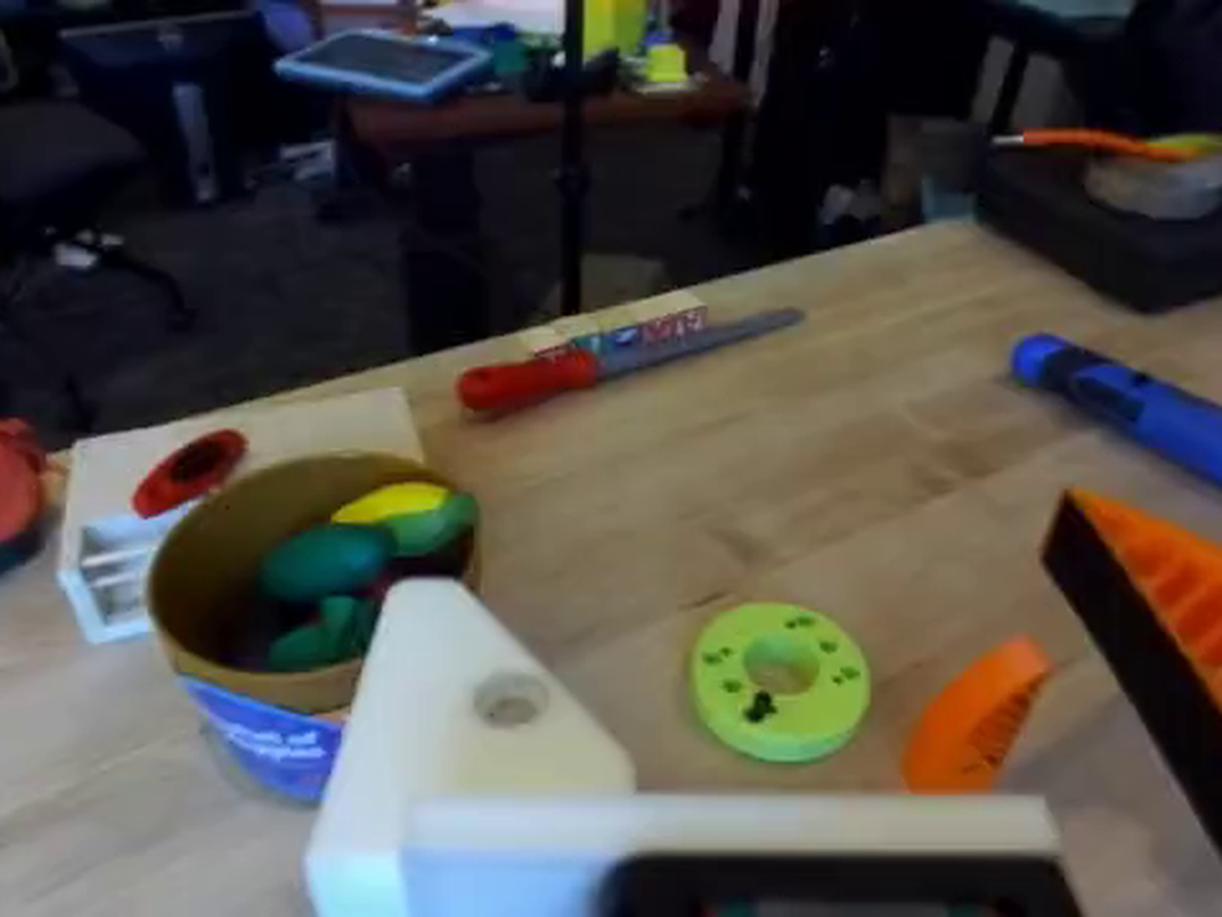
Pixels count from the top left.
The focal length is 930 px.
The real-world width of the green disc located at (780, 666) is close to 9 centimetres.
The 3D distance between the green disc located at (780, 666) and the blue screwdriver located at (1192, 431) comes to 35 centimetres.
